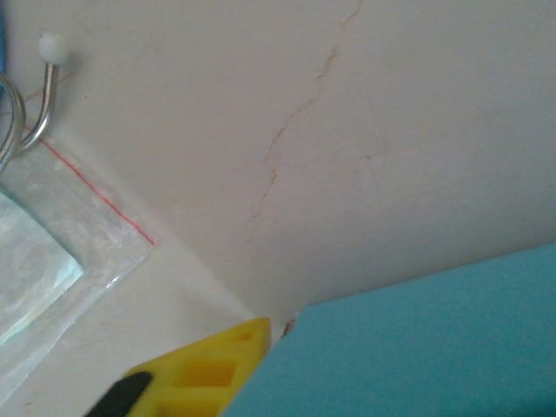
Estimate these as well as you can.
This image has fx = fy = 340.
Question: How far is the stethoscope displaced vertically from the end effector's aim, in the end effector frame?
Answer: For the arm to point straight at the stethoscope, its up/down shift in the gripper's own frame is 7.1 cm up.

Question: Is the stethoscope further left than the gripper is? Answer yes or no.
Answer: Yes.

Question: Give the along-axis distance from the fingertip plane to the stethoscope.
Answer: The stethoscope lies ahead of the gripper tips, along the gripper axis, by 9.2 cm.

